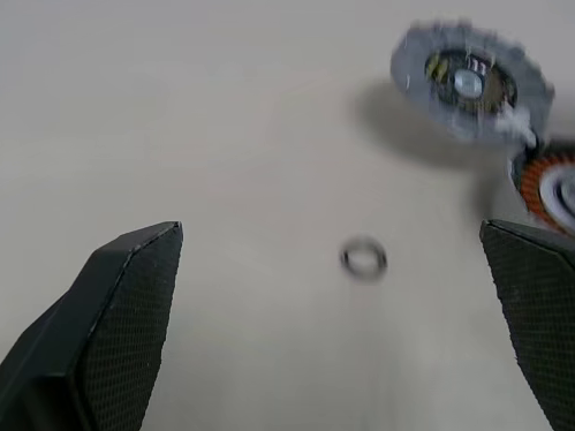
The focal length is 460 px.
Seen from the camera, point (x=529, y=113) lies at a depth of 234mm.
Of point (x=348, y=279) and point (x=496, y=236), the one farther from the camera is point (x=348, y=279).
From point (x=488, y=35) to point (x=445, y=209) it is 116mm.
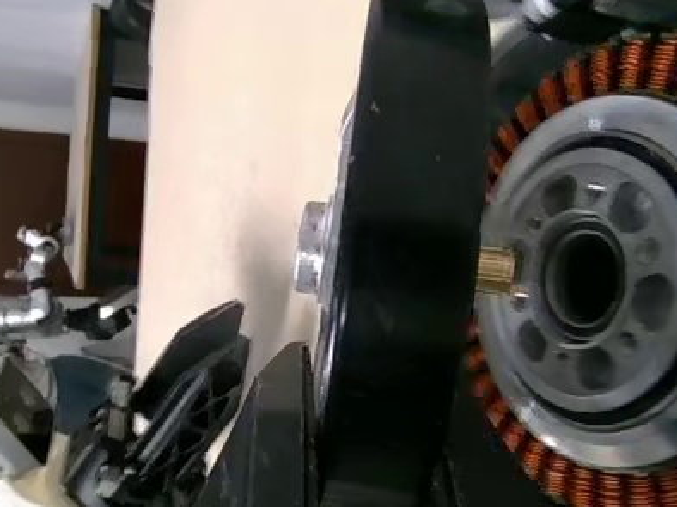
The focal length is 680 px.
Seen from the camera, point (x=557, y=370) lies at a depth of 133mm.
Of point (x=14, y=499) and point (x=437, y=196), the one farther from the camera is point (x=14, y=499).
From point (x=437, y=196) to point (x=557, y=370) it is 78mm.
